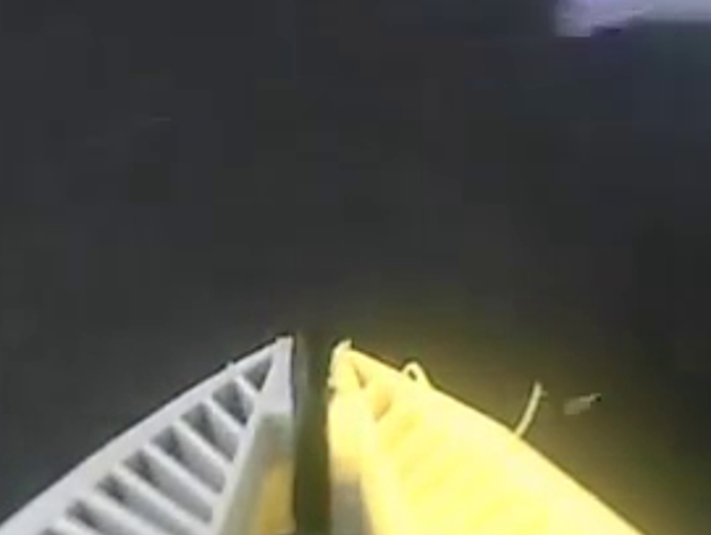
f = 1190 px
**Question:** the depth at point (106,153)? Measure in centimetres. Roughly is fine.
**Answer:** 26 cm

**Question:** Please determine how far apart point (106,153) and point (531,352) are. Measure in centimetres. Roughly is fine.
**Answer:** 10 cm

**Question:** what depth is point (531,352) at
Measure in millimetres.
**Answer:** 223 mm

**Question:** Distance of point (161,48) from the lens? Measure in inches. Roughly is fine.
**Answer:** 10 in

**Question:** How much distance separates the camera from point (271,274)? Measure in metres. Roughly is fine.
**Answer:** 0.24 m

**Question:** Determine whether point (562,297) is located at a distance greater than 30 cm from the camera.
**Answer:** no

